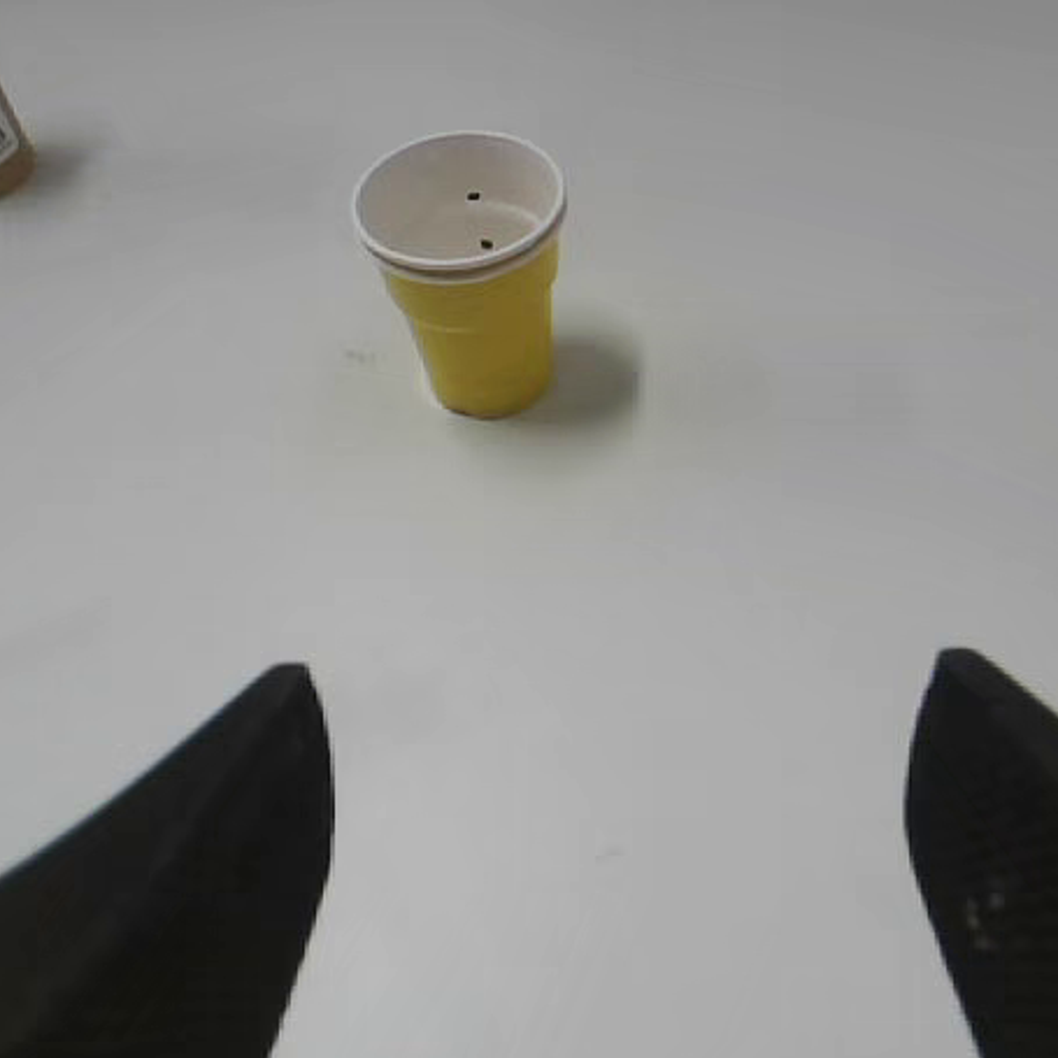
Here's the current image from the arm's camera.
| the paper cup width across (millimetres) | 57 |
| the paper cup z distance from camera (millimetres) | 413 |
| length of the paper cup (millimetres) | 97 |
